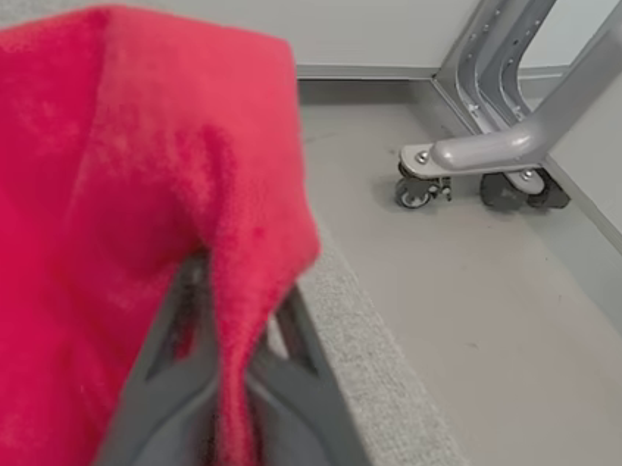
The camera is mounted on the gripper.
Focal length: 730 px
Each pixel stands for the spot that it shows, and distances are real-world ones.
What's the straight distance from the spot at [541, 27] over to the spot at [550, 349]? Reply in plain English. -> Close to 0.422 meters.
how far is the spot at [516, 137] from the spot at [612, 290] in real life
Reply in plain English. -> About 0.207 meters apart.
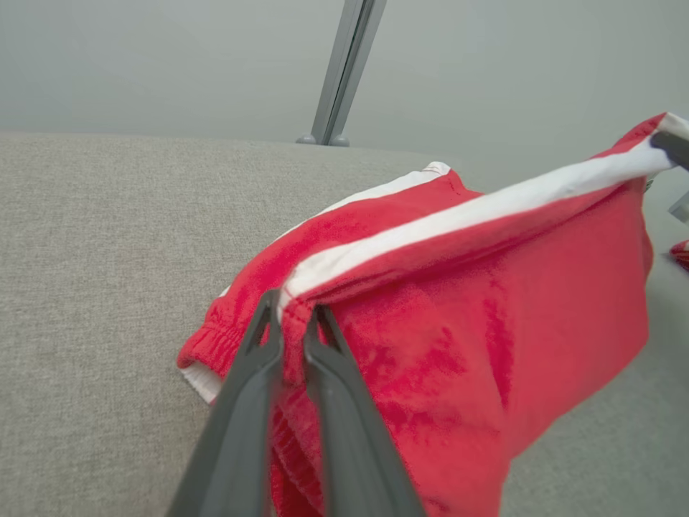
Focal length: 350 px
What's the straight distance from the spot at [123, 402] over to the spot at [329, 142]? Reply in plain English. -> Close to 0.643 meters.
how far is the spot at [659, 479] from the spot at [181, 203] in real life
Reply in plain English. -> About 0.338 meters apart.
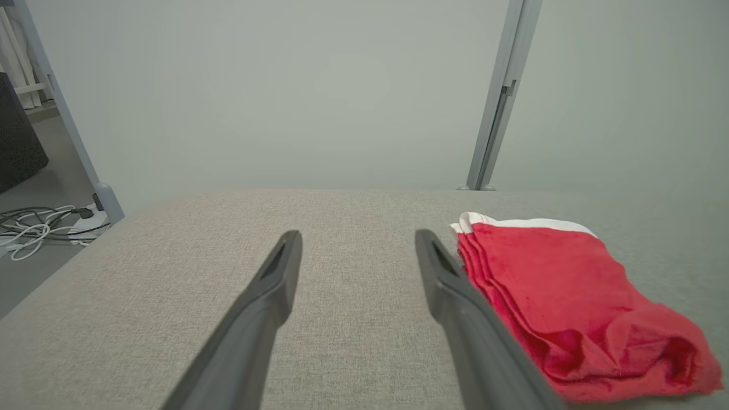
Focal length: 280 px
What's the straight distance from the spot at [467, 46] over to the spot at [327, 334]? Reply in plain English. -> Close to 0.674 meters.
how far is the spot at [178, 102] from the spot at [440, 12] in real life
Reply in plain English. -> About 0.632 meters apart.
